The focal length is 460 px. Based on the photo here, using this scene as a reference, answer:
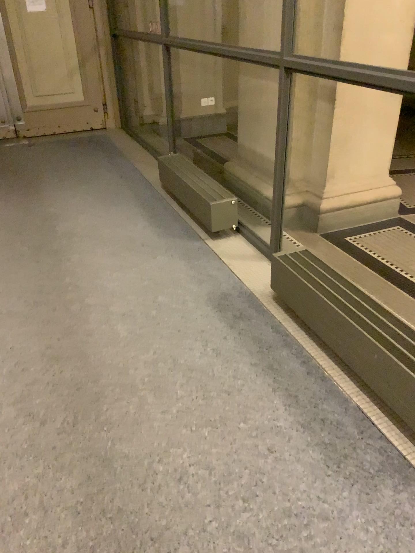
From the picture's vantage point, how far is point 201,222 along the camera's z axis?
10.9 feet

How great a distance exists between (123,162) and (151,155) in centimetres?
33

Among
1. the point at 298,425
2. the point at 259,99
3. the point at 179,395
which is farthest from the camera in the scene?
the point at 259,99

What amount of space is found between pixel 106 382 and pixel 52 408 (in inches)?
9.5

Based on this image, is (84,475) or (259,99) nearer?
(84,475)

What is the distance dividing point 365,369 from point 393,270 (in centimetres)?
108

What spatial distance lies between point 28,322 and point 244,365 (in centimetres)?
116

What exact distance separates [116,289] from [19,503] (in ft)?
4.32

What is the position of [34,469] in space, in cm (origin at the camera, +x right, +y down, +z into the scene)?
(-61, 70, 162)

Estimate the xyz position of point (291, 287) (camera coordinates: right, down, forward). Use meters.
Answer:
(0.43, 0.09, 2.32)

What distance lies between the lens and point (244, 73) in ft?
10.4

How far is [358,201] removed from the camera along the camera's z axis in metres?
3.31

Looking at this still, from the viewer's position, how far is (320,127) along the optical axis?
314 cm

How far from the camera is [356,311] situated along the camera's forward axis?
189 centimetres

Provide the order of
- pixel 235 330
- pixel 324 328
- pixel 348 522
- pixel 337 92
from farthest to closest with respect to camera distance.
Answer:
pixel 337 92 → pixel 235 330 → pixel 324 328 → pixel 348 522

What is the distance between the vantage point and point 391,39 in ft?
9.53

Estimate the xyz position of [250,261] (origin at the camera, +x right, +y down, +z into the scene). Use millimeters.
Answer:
(280, -58, 2902)

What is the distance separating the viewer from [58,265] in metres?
2.92

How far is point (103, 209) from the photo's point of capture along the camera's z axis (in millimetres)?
3723

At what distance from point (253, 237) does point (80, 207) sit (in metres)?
1.57

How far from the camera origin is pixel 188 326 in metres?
2.33

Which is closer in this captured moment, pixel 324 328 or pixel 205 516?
pixel 205 516

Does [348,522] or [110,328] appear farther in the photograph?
[110,328]
